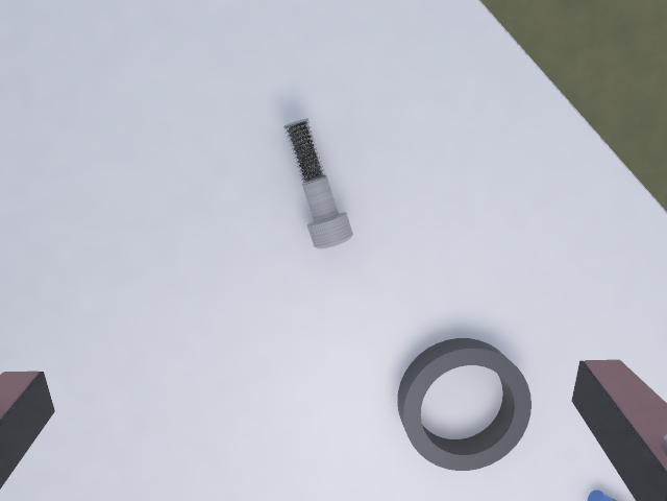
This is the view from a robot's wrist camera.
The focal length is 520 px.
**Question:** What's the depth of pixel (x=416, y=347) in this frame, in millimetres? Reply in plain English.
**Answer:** Roughly 427 mm.

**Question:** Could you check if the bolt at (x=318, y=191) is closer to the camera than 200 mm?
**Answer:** No

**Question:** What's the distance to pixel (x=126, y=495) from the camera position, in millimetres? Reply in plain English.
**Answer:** Roughly 429 mm from the viewpoint.

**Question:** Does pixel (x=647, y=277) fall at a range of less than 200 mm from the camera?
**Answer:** No

